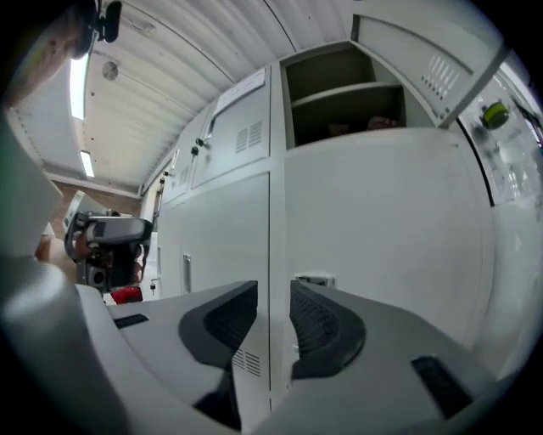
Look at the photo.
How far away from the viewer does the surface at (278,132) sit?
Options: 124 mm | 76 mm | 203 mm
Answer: 203 mm
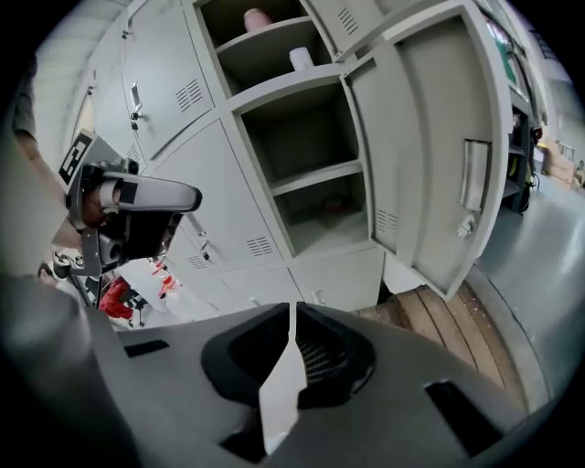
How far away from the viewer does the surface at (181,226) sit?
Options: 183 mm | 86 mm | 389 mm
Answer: 389 mm
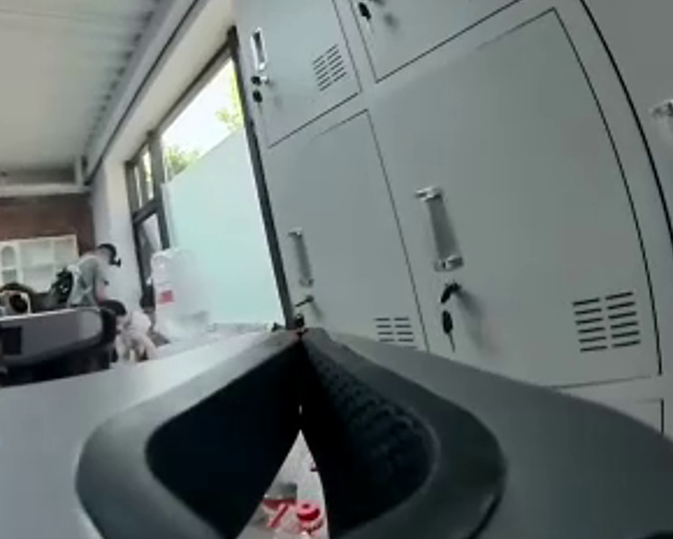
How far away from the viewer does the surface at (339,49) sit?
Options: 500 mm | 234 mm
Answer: 500 mm
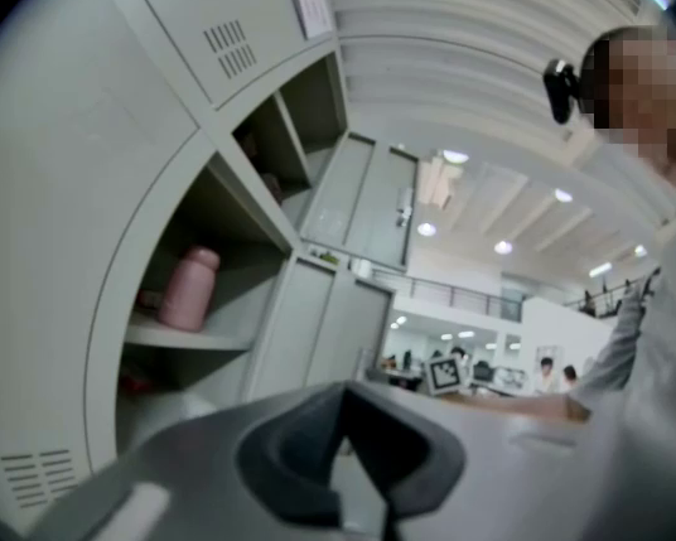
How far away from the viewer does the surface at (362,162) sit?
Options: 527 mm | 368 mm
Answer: 527 mm
